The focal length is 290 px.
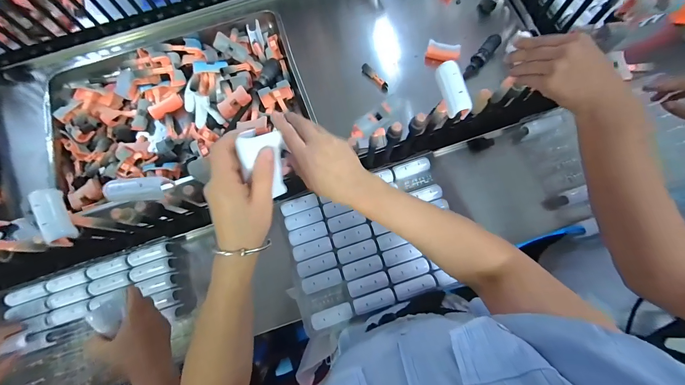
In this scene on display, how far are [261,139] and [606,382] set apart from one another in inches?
12.85

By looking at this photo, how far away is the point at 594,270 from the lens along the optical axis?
0.540 metres

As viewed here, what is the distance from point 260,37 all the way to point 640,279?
843 millimetres

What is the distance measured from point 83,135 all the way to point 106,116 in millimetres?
65

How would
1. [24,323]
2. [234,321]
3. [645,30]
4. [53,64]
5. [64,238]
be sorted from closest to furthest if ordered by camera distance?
[234,321] → [64,238] → [24,323] → [645,30] → [53,64]

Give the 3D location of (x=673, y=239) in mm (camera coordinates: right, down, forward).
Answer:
(337, 48, 293)

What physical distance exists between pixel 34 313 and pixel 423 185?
0.783 metres

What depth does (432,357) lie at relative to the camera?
269 mm

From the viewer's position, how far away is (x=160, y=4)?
766mm

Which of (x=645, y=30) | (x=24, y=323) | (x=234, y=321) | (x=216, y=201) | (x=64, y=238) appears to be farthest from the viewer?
(x=645, y=30)

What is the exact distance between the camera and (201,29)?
0.762 m

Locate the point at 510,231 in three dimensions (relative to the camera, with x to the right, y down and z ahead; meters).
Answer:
(0.346, 0.080, 0.594)

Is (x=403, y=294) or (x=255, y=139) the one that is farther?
(x=403, y=294)

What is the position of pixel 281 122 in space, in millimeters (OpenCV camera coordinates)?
(-75, -86, 357)

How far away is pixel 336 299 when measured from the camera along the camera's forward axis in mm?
536

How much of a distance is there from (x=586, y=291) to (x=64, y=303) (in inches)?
39.00

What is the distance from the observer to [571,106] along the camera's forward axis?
0.351m

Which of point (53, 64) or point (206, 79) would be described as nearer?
point (206, 79)

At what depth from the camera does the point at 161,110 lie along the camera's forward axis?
690mm

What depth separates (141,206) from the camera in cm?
44.0

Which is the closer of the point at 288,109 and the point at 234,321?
the point at 234,321

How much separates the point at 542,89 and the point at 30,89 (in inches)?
49.53

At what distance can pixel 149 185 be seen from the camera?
1.240ft
